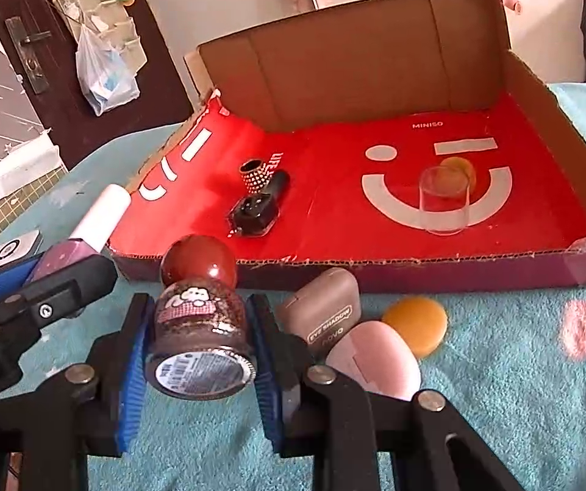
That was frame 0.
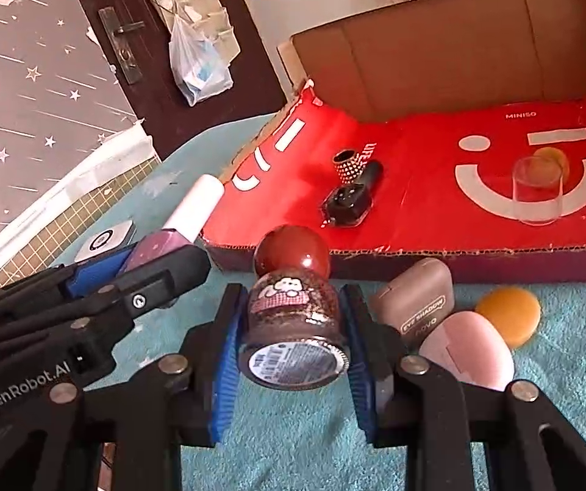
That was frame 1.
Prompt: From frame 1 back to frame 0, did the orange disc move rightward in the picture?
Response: no

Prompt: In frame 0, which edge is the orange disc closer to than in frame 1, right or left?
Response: left

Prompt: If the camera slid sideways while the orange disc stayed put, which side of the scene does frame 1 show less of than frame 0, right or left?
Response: right

